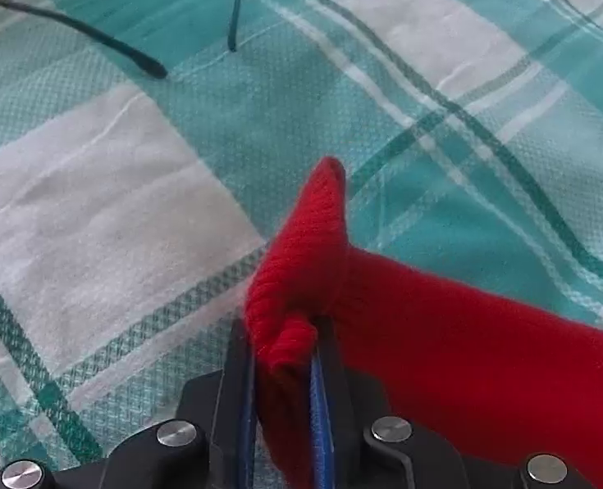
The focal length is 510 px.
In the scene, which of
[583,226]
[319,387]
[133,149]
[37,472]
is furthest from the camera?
[583,226]

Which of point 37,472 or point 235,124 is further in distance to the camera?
point 235,124

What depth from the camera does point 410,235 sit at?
0.162m

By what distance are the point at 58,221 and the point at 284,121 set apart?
8.5 cm

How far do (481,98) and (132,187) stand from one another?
0.479 ft

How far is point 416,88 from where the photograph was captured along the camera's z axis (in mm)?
195

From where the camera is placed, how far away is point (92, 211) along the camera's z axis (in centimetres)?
14.1

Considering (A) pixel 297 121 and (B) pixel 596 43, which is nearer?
(A) pixel 297 121

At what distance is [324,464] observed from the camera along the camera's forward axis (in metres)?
0.075

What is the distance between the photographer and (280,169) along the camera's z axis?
0.166m

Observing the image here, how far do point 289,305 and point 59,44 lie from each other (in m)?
0.145

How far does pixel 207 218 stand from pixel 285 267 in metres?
0.045

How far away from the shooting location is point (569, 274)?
0.537 feet

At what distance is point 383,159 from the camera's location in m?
0.175

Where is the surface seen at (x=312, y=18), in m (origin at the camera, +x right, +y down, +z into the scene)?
(0.005, -0.098, 0.206)

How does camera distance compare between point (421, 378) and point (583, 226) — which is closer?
point (421, 378)

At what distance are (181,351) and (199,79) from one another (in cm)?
10.3

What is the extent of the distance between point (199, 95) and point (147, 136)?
0.027 m

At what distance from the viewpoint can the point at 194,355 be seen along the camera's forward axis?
0.421ft

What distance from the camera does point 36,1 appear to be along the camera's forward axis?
18.8cm

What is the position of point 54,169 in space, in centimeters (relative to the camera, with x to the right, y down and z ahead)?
(-7.8, -2.3, 14.5)

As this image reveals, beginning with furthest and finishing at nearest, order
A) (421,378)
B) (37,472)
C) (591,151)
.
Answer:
(591,151) > (421,378) > (37,472)

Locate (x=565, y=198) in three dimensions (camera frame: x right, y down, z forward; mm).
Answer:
(105, -16, 181)
